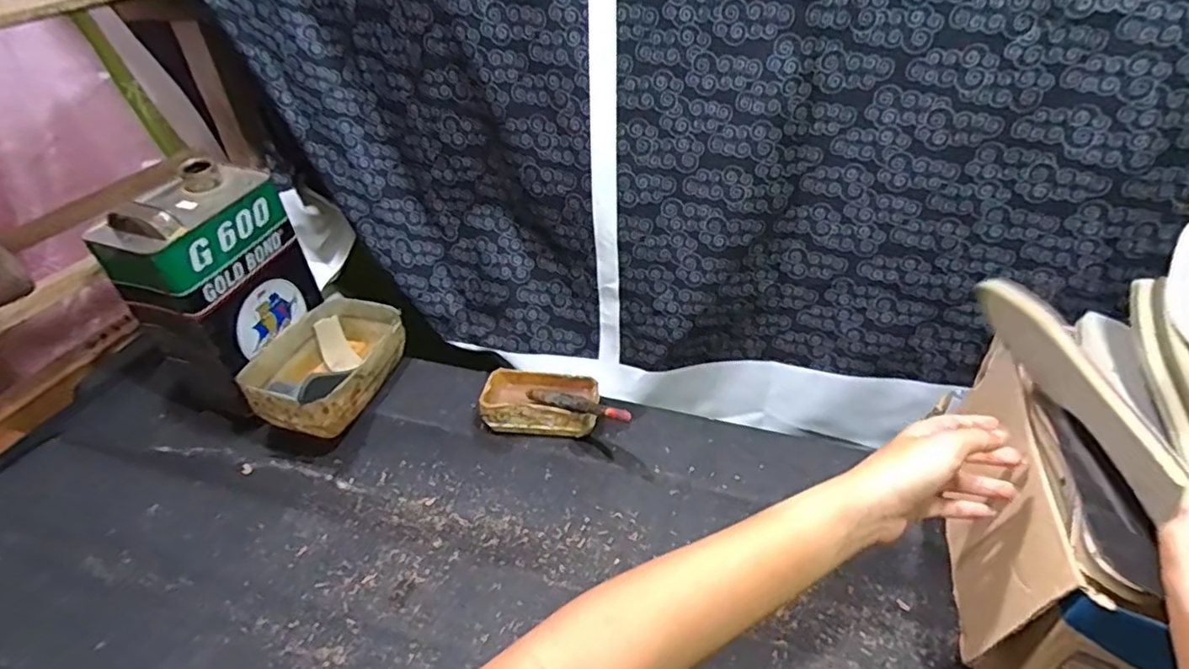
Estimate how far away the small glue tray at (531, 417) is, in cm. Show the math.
Edges: (477, 404), (597, 417)
Physical size across the view ≈ 14.0 cm
Size in the image = √((597 − 477)² + (417 − 404)²) = 121 px
Focal length ≈ 610 px
Depth = focal length × physical size ÷ size in the image = 610 × 14.0 ÷ 121 = 70.6 cm
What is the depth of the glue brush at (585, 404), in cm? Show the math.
Edges: (526, 393), (632, 416)
Physical size across the view ≈ 11.4 cm
Size in the image = √((632 − 526)² + (416 − 393)²) = 108 px
Depth = focal length × physical size ÷ size in the image = 610 × 11.4 ÷ 108 = 64.4 cm
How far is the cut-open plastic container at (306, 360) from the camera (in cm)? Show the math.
Edges: (269, 423), (388, 305)
Physical size across the view ≈ 20.5 cm
Size in the image = √((388 − 269)² + (423 − 305)²) = 168 px
Depth = focal length × physical size ÷ size in the image = 610 × 20.5 ÷ 168 = 74.4 cm
